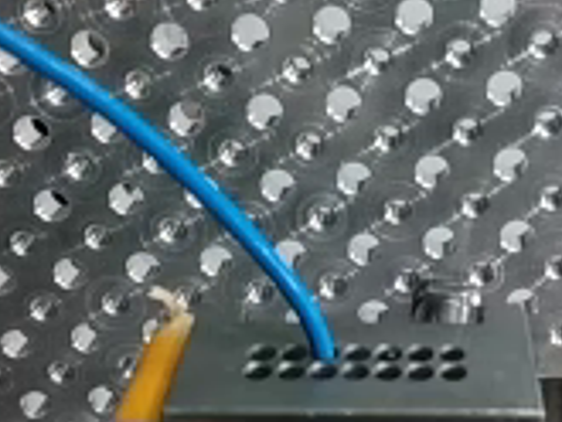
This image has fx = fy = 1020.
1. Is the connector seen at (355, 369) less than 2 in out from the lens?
Nope.
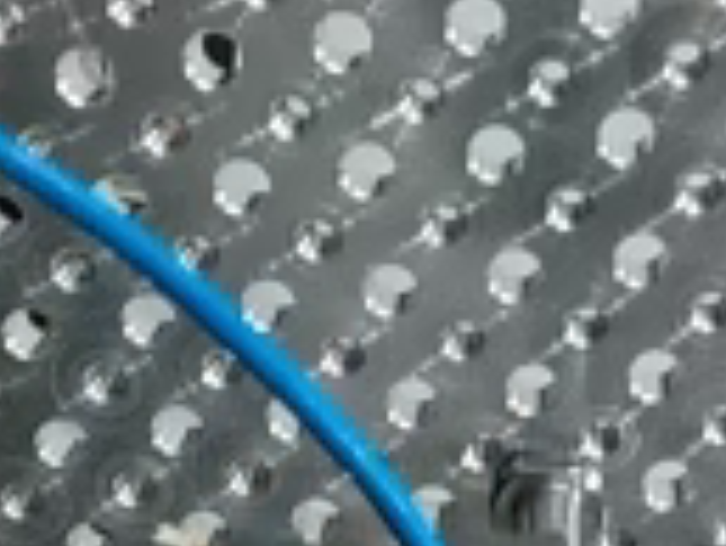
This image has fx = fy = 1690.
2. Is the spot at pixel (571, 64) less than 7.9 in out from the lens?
Nope.
